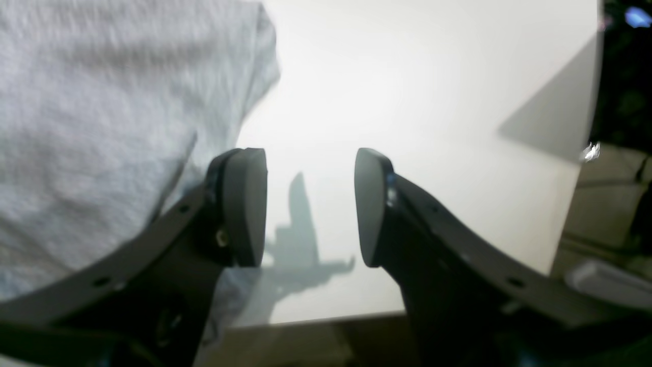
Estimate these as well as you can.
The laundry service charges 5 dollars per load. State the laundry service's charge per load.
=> 5 dollars
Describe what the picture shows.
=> A black two-fingered gripper is above a white tabletop with a rumpled grey cloth on the left and some dark items beyond the table's edge on the right.
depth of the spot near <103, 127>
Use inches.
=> 6.0 inches
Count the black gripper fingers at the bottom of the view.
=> There are two black gripper fingers.
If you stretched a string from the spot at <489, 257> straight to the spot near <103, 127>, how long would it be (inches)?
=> 7.5 inches
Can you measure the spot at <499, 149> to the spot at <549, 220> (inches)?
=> 5.0 inches
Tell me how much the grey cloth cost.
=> Can't tell from the photo.
